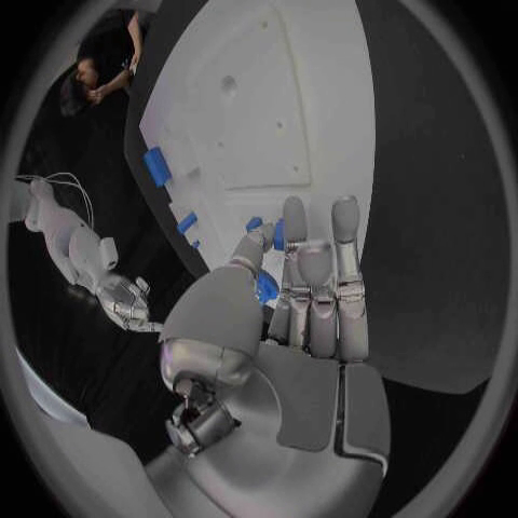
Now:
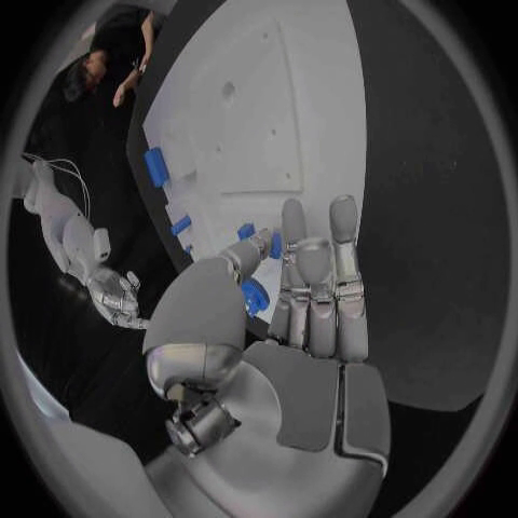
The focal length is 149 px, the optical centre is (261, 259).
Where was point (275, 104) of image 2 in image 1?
[279, 96]
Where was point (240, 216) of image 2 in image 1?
[247, 210]
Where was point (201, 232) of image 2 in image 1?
[208, 228]
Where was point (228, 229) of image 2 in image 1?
[236, 224]
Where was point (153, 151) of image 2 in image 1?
[153, 151]
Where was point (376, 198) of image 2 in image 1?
[384, 188]
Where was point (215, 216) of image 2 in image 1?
[221, 211]
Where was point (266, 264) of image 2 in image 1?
[272, 255]
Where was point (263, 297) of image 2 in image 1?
[273, 286]
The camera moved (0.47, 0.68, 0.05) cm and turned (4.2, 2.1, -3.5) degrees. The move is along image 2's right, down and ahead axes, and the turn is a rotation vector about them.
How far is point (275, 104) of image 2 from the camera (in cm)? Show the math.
Same point in image 1: (279, 96)
Lens distortion: too large to triangulate
Depth by eye ≈ 8.8 cm
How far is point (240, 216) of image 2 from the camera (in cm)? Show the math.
Same point in image 1: (247, 210)
Lens distortion: too large to triangulate
Depth by eye ≈ 18.4 cm
